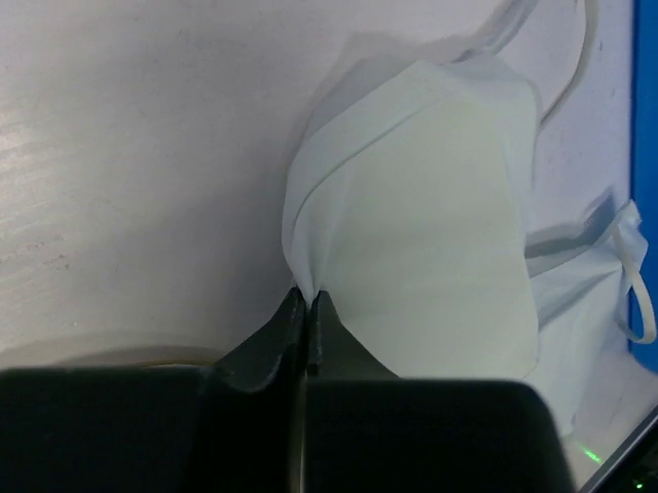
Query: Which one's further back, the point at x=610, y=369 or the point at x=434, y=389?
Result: the point at x=610, y=369
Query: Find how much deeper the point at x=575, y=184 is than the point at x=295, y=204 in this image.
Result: about 3.6 in
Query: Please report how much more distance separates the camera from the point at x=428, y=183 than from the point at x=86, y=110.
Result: about 1.9 in
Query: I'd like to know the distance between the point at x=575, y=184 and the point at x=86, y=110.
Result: about 9.9 in
